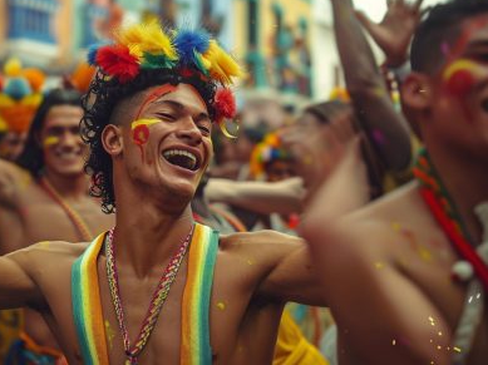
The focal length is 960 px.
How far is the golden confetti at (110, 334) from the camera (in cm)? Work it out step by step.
Opposite edges: (106, 319), (110, 346)
Physical size ≈ 7.4 cm
Apparent size = √((110 - 106)² + (346 - 319)²) = 27 px
Depth = focal length · physical size / apparent size = 960 · 7.4 / 27 = 263.1 cm
